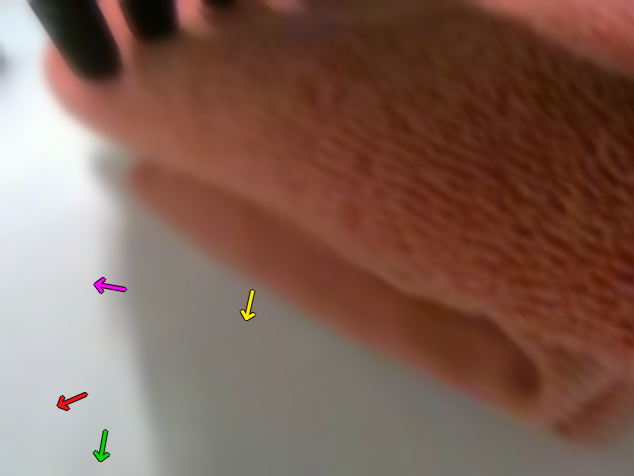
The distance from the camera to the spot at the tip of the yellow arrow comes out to 14.9 centimetres.
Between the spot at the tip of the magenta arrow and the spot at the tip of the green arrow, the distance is 5.6 centimetres.
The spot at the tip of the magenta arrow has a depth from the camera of 17.2 centimetres.
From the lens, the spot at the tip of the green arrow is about 13.0 centimetres away.
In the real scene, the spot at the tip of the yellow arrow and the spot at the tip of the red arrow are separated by 4.7 centimetres, point to point.
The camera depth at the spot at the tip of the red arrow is 14.3 centimetres.
